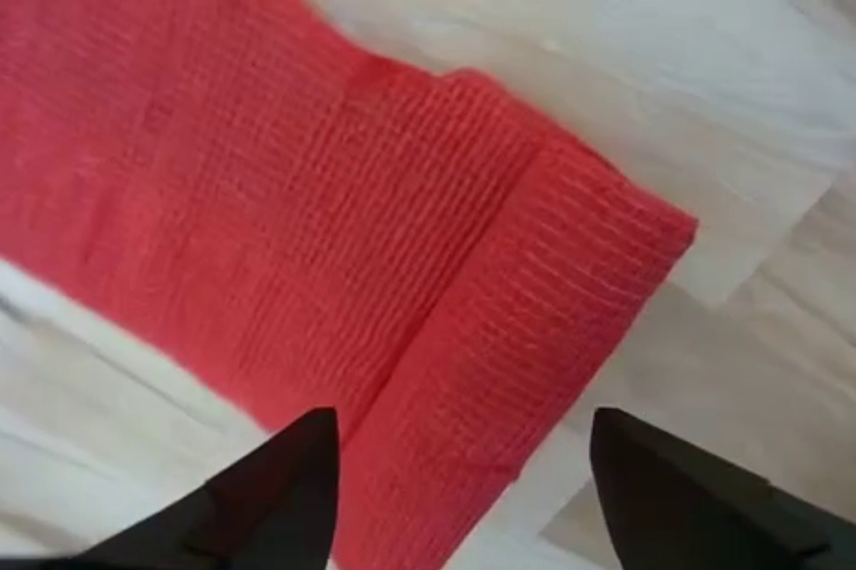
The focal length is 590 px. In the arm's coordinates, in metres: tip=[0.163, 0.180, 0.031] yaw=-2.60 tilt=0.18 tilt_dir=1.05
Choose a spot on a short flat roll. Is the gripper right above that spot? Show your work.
Short flat roll: at (514, 350)
Going straight down, the gripper lands at: (479, 402)
Offset right in the image ~ 0.005 m
Offset up in the image ~ 0.011 m
Image right, in the arm's axes = (cos(yaw), sin(yaw)) = (cos(-2.60), sin(-2.60)) = (-0.857, -0.516)
Image up, in the arm's axes = (-sin(yaw), cos(yaw)) = (0.516, -0.857)
Move = offset right * image right + offset up * image up = 0.005 * (-0.857, -0.516) + 0.011 * (0.516, -0.857) = (0.001, -0.012) m
Target = tip + move = (0.163, 0.180) + (0.001, -0.012) = (0.164, 0.168) m
Length of the move = sqrt(0.001**2 + (-0.012)**2) = 0.012 m
Lined up (within 0.02 m)? 0.012 < 0.02, so yes
